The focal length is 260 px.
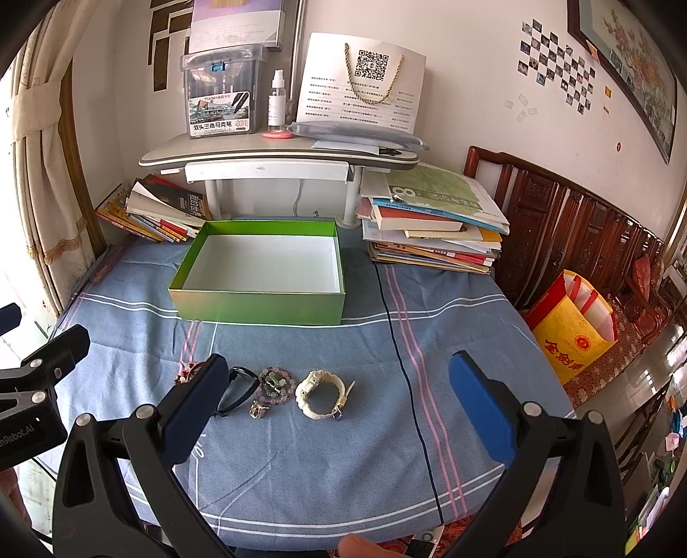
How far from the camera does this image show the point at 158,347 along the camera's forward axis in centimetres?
34.3

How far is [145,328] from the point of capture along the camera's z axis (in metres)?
0.359

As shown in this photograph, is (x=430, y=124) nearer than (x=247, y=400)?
No

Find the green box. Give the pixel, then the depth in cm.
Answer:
(262, 296), 36.6 cm

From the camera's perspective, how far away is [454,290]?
19.82 inches

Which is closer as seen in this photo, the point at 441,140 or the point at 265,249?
the point at 265,249

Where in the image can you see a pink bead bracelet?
(275, 384)

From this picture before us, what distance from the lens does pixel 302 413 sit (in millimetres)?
309

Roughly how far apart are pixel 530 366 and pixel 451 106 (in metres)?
0.631

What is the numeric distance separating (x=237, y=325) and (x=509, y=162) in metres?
0.831

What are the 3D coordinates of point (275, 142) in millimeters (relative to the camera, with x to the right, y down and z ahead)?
(-104, -217, 373)

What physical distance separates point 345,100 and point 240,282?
0.400m

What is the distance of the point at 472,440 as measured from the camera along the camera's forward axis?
0.932 ft

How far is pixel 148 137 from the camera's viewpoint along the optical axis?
0.481m

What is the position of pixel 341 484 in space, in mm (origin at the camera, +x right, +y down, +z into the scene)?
(2, 240, 241)

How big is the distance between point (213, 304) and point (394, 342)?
29.1cm

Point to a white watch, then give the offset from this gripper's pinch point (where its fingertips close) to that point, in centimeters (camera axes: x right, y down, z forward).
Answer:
(322, 395), offset (-2.5, 12.0, 20.3)

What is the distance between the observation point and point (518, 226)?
75.8cm

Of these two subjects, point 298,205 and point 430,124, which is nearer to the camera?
point 430,124

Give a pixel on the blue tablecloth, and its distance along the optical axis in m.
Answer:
[301, 464], 0.256 m

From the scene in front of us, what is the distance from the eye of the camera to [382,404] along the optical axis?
327 millimetres
